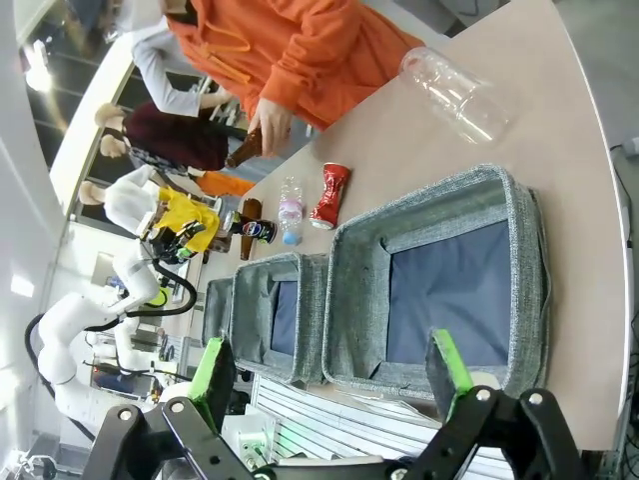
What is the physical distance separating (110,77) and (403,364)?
5.289 metres

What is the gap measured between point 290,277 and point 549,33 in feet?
2.191

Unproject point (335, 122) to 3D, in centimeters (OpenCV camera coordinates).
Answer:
(3.8, -29.7, 82.7)

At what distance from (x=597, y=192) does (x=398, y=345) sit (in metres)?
0.319

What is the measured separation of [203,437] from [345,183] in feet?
2.158

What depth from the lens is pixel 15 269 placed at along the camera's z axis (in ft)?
9.557

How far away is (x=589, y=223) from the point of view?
291mm

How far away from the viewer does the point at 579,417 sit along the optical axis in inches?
9.76

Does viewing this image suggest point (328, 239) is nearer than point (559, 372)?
No

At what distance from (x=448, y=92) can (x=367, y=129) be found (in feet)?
0.689

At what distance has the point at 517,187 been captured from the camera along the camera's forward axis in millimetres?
303

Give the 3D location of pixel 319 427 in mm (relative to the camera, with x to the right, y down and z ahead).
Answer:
(0, 440, 812)

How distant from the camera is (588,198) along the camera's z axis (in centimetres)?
29.6

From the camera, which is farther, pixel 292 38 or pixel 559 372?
pixel 292 38

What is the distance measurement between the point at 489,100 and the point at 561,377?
14.40 inches

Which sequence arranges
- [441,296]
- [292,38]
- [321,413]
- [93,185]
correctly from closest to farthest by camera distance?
[441,296], [292,38], [321,413], [93,185]

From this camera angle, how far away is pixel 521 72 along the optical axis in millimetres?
393

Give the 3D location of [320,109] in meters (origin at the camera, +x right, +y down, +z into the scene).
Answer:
(0.002, -0.334, 0.837)

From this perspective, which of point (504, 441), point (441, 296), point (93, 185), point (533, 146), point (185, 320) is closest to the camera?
point (504, 441)

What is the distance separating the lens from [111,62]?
3.958 metres

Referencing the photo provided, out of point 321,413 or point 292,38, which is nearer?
point 292,38

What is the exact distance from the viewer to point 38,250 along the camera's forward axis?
3518 mm

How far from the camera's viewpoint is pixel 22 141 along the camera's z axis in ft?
8.432
